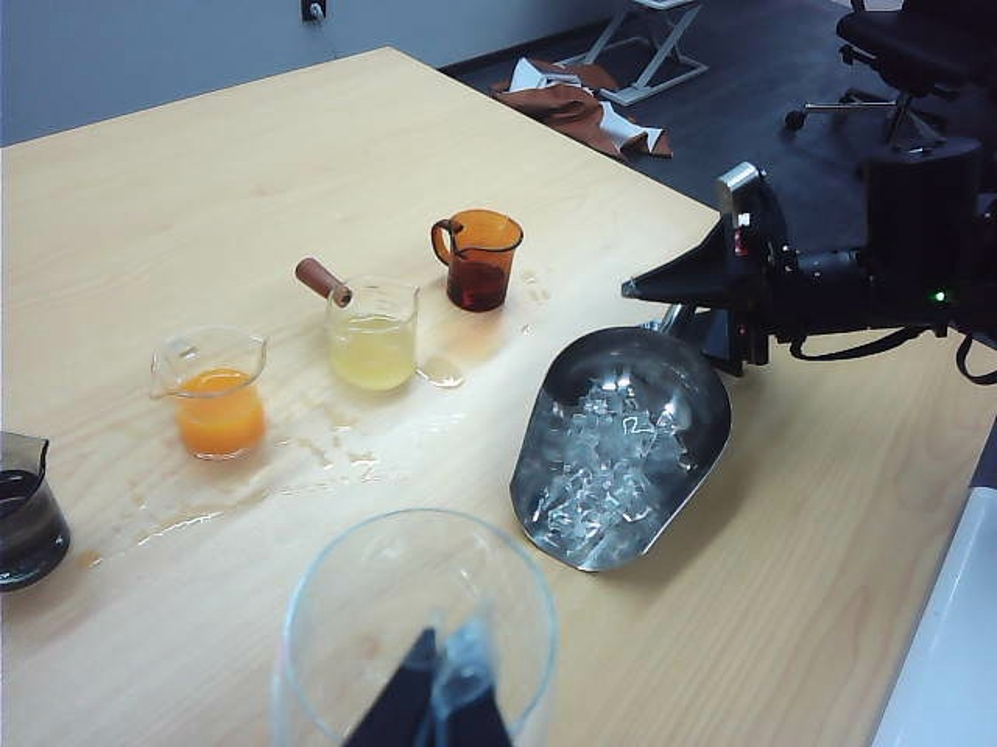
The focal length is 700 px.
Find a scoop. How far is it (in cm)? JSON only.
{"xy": [628, 431], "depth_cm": 45.8}
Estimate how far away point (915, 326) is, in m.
0.439
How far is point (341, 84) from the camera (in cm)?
83.4
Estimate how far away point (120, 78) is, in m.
1.804
